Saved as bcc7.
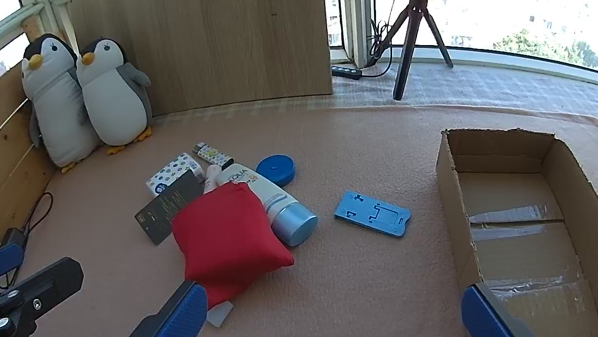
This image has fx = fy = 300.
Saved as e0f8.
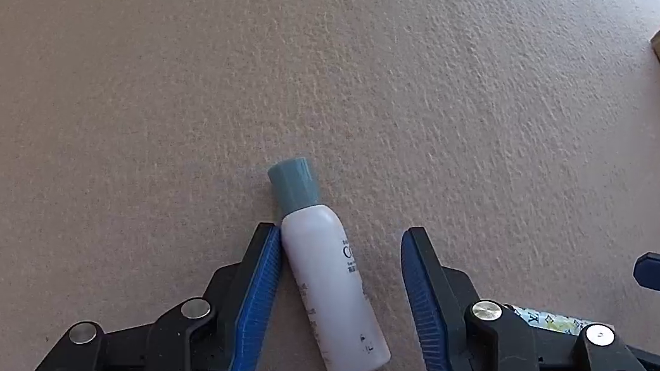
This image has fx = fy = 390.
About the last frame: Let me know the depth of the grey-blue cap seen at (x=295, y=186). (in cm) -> About 12.0cm.
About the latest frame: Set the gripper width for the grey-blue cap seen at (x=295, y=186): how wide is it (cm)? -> About 1.4cm.
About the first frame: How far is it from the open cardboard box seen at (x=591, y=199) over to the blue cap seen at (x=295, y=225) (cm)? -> About 32.3cm.
